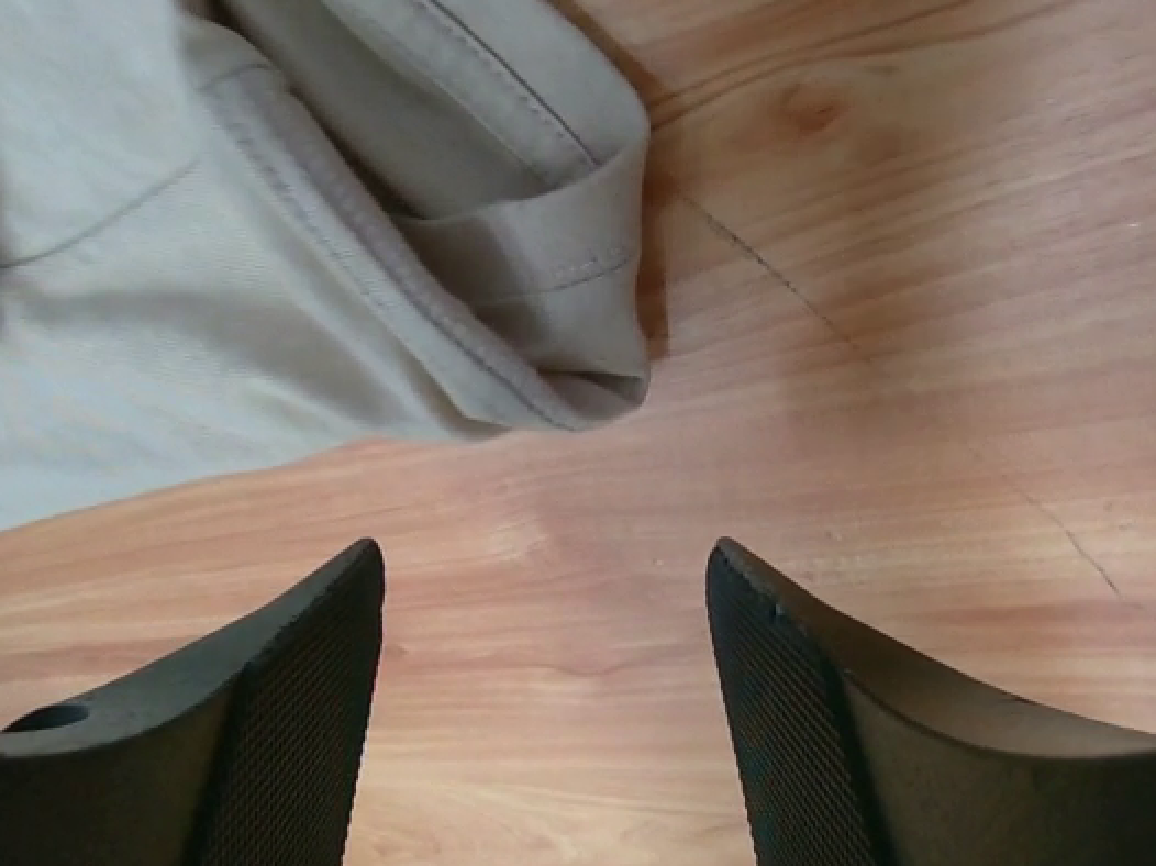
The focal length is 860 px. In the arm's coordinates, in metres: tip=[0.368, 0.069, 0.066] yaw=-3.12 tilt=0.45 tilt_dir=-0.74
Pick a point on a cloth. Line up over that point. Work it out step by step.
Cloth: pixel (330, 218)
Going straight down, the gripper lands at: (611, 442)
Error right in the picture ≈ -0.041 m
Error up in the picture ≈ 0.053 m
Picture right, in the arm's axes = (cos(yaw), sin(yaw)) = (cos(-3.12), sin(-3.12)) = (-1.000, -0.022)
Picture up, in the arm's axes = (-sin(yaw), cos(yaw)) = (0.022, -1.000)
Move = error right * picture right + error up * picture up = -0.041 * (-1.000, -0.022) + 0.053 * (0.022, -1.000) = (0.042, -0.052) m
Target = tip + move = (0.368, 0.069) + (0.042, -0.052) = (0.410, 0.017) m
Length of the move = sqrt(0.042^2 + (-0.052)^2) = 0.067 m
Already lined up (within 0.02 m)? 0.067 >= 0.02, so no
